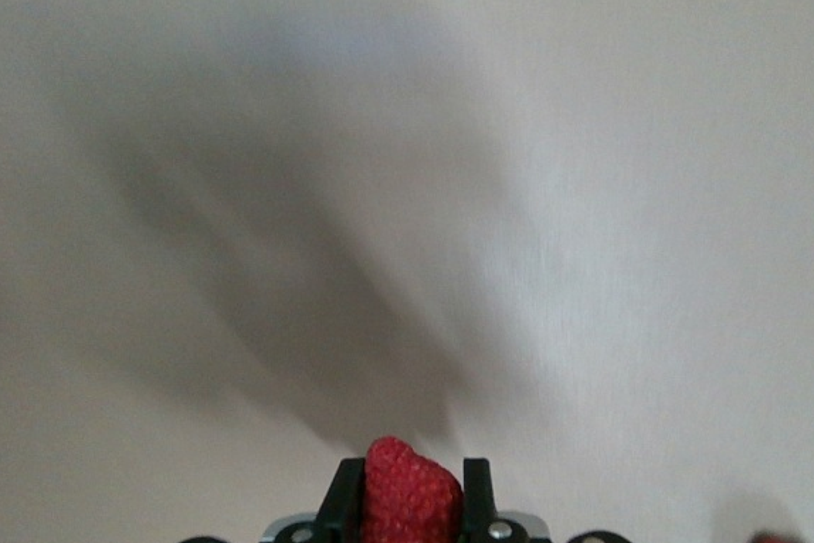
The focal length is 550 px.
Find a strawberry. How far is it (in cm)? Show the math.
Location: (409, 509)
Endpoints: (362, 511), (463, 511)
Span in the image = 463 - 362 = 101 px
Physical span ≈ 2.5 cm
Depth = focal length × physical span / span in the image = 550 × 2.5 / 101 = 13.6 cm
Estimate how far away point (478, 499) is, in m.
0.137
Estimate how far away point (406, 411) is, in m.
0.183
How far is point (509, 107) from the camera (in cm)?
16.4
